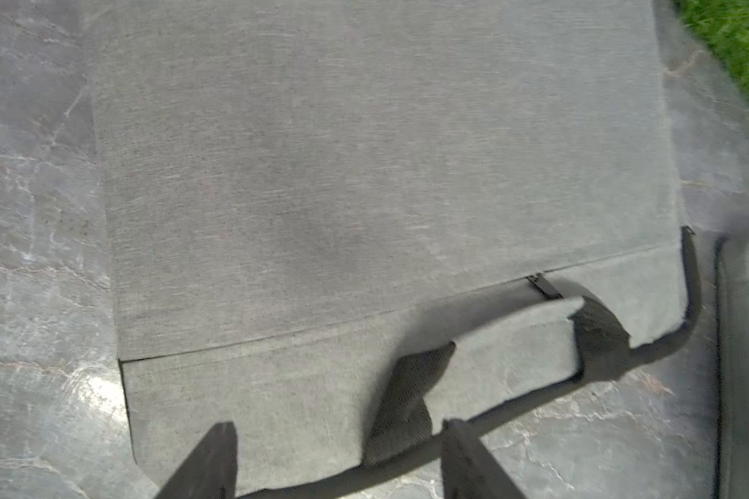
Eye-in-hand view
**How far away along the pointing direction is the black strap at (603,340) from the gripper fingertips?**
Approx. 11 cm

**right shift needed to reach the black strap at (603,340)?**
Yes

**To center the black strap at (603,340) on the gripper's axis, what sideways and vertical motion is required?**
17 cm right and 7 cm down

